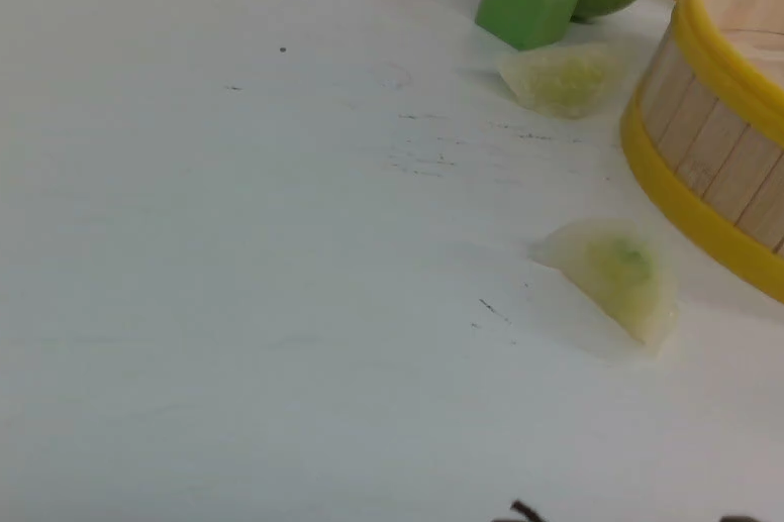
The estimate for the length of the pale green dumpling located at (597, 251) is 5.6 centimetres.
